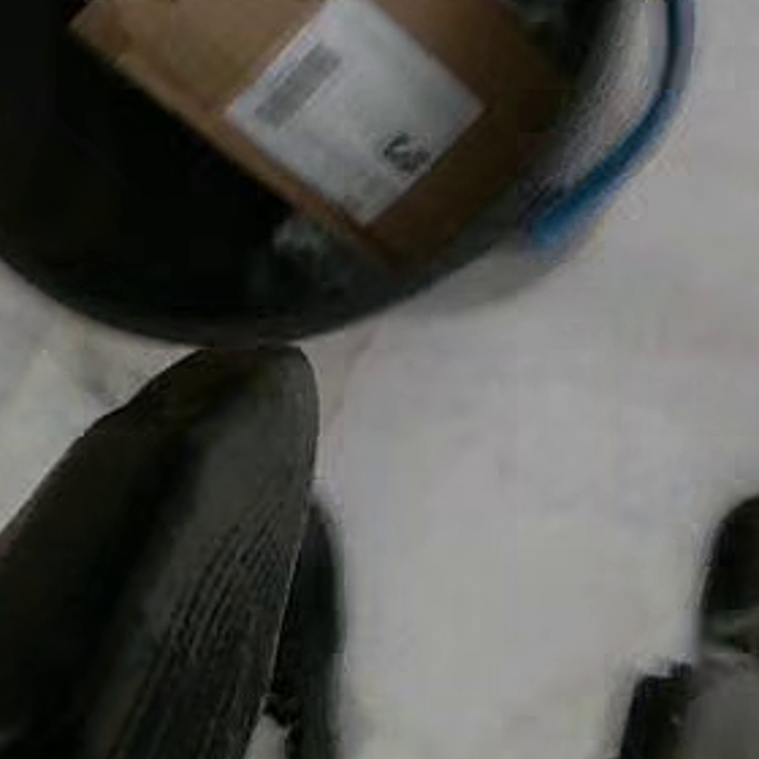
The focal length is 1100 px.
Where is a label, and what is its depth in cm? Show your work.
Position in the image: (351, 109)
Opposite edges: (286, 47), (425, 173)
Apparent size = sqrt((425 - 286)^2 + (173 - 47)^2) = 188 px
Physical size ≈ 9.4 cm
Depth = focal length * physical size / apparent size = 1100 * 9.4 / 188 = 55.0 cm
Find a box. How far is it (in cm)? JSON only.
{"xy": [280, 1], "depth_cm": 50.6}
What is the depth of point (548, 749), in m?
0.624
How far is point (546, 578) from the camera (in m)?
0.628
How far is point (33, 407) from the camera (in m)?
0.704
